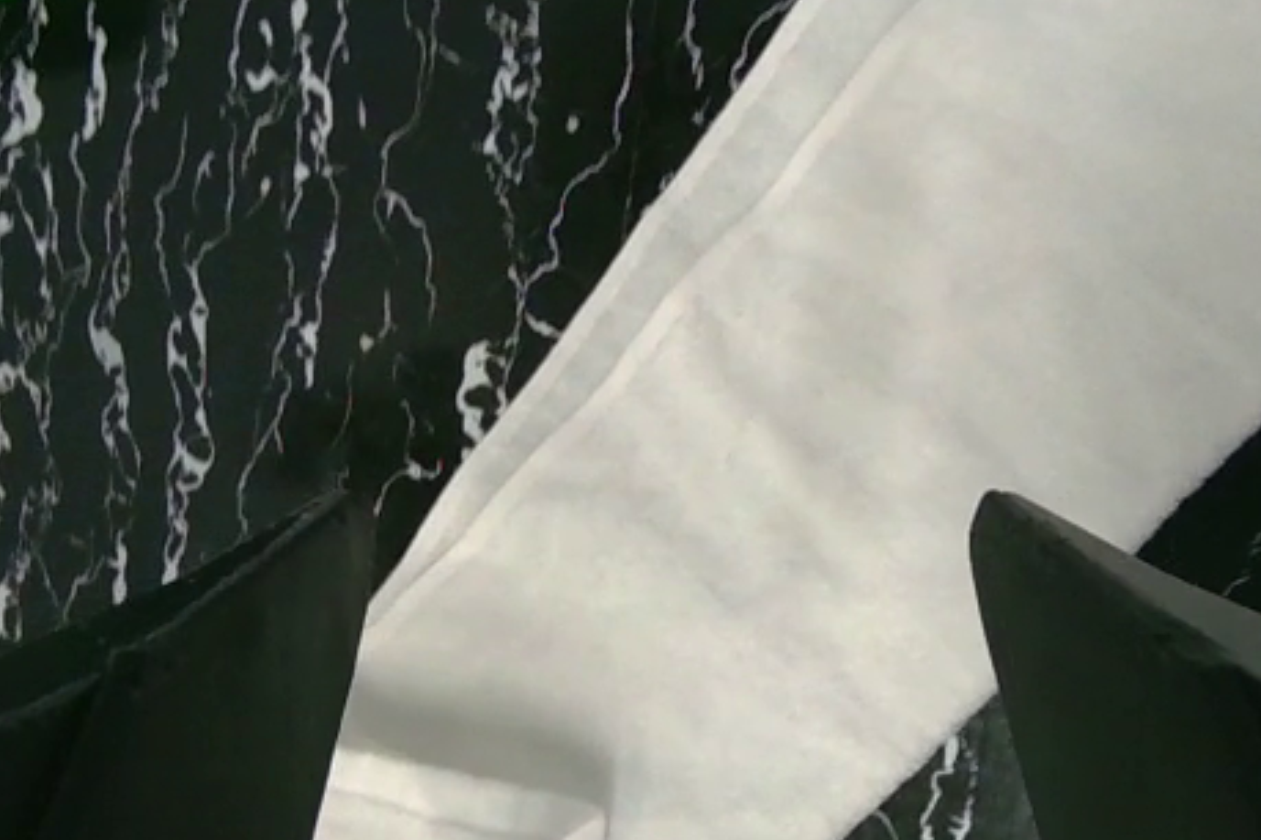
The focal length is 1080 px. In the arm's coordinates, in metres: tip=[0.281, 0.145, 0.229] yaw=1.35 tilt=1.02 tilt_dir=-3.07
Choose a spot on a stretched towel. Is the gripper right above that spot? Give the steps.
Stretched towel: pixel (1174, 42)
Spot straight below the gripper: (959, 487)
Error right in the picture ≈ 0.068 m
Error up in the picture ≈ 0.131 m
Picture right, in the arm's axes = (cos(yaw), sin(yaw)) = (cos(1.35), sin(1.35)) = (0.219, 0.976)
Picture up, in the arm's axes = (-sin(yaw), cos(yaw)) = (-0.976, 0.219)
Move = error right × picture right + error up × picture up = 0.068 × (0.219, 0.976) + 0.131 × (-0.976, 0.219) = (-0.113, 0.095) m
Target = tip + move = (0.281, 0.145) + (-0.113, 0.095) = (0.168, 0.240) m
Length of the move = √((-0.113)² + 0.095²) = 0.148 m
Lined up (within 0.02 m)? 0.148 ≥ 0.02, so no
